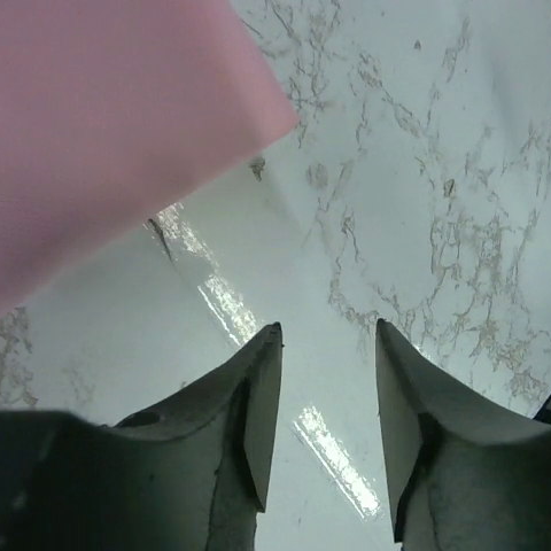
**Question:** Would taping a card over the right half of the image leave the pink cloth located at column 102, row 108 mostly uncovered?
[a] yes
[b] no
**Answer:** [a]

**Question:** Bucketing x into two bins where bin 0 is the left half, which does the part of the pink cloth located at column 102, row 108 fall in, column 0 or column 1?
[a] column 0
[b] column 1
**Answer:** [a]

